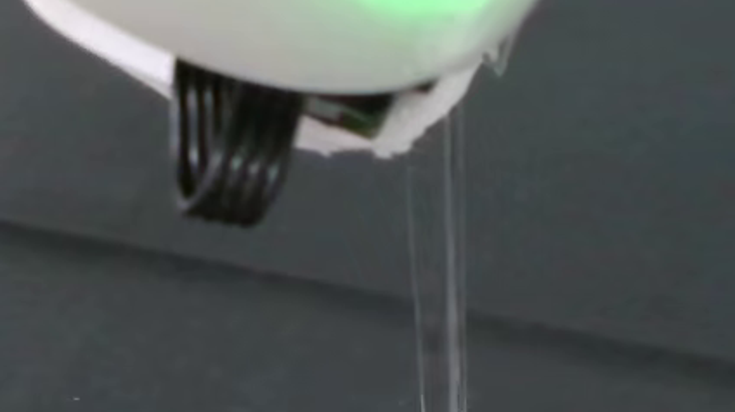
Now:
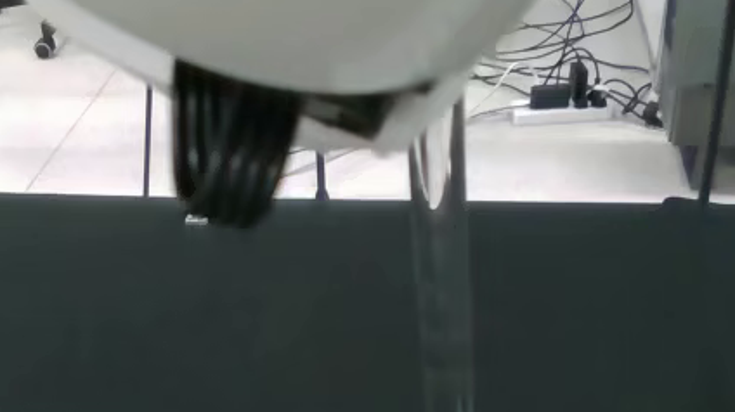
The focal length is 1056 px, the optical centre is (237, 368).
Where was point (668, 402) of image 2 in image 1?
out of view
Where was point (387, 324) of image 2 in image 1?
out of view
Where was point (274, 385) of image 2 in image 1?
[586, 187]
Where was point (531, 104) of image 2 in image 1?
out of view
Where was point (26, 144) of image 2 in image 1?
out of view
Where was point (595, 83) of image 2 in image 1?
out of view
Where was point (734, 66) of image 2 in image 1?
out of view
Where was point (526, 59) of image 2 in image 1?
out of view
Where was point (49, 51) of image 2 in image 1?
out of view
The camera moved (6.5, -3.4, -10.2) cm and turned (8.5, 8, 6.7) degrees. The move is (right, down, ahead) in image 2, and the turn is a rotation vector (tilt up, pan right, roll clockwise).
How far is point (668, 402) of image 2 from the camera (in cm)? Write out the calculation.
Match in image 1: out of view, so can't triangulate
Depth ≈ 59.3 cm
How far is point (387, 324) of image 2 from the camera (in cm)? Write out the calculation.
Match in image 1: out of view, so can't triangulate
Depth ≈ 67.9 cm
